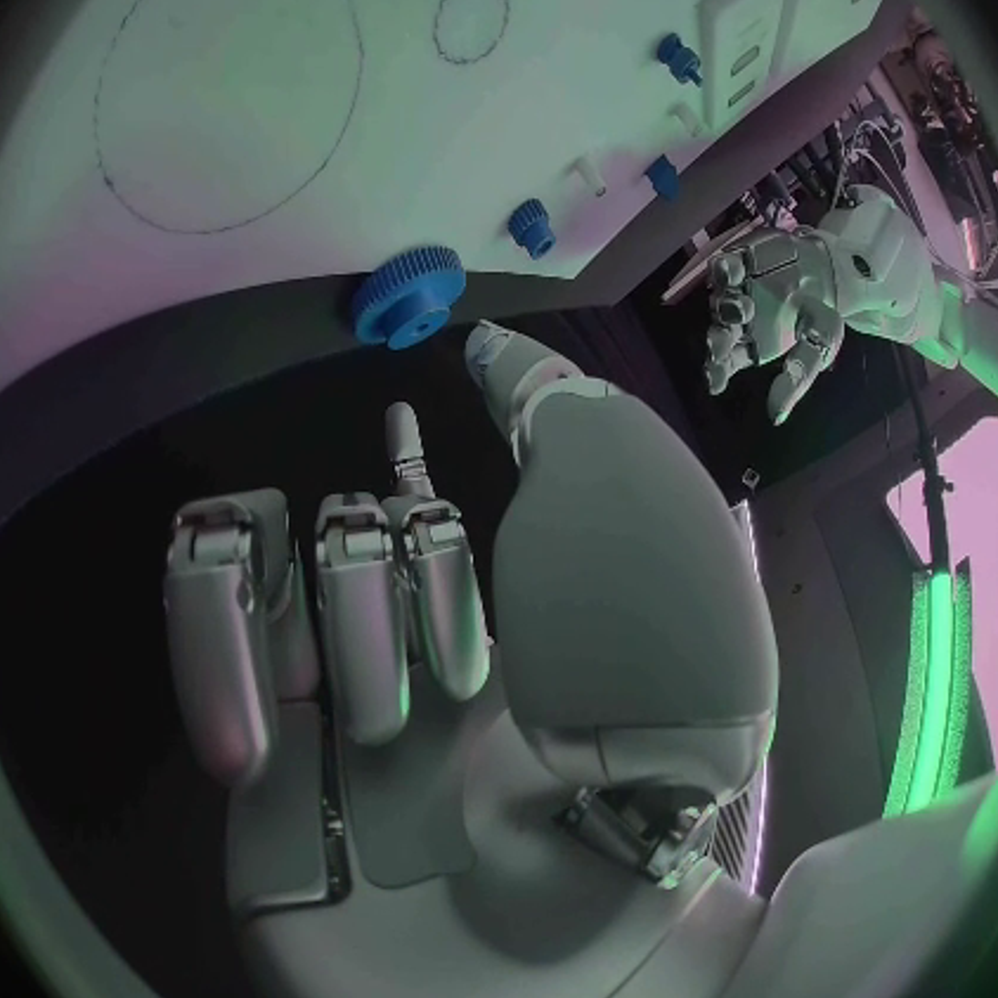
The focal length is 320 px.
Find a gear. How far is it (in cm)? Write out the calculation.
Pixel: (407, 294)
Edge pixels: (352, 327), (464, 271)
Size in pixels = sqrt((464 - 352)**2 + (327 - 271)**2) = 125 px
Actual size ~ 5.8 cm
Depth = focal length * actual size / size in pixels = 320 * 5.8 / 125 = 14.8 cm
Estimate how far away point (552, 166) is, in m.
0.131
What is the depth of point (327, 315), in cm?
13.6
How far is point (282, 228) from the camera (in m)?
0.076
